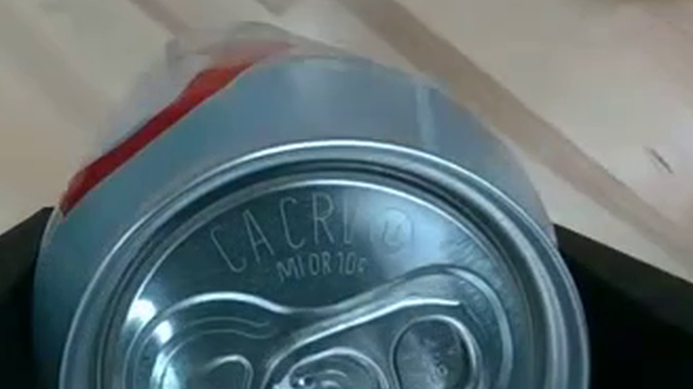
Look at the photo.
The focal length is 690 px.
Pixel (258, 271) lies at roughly 7 centimeters from the camera.
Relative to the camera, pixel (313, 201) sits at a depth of 7 centimeters.
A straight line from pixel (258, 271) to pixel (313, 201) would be 1 centimeter long.
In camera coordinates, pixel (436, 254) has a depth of 8 centimeters.
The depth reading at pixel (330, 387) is 8 centimeters.
